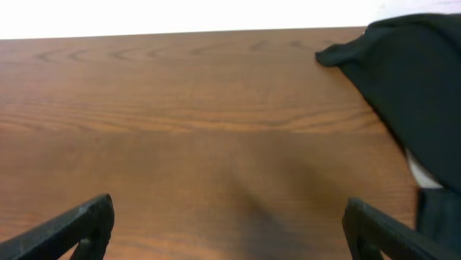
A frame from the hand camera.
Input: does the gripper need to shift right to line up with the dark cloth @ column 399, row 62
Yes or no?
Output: Yes.
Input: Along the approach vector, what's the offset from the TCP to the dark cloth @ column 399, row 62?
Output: Approx. 30 cm.
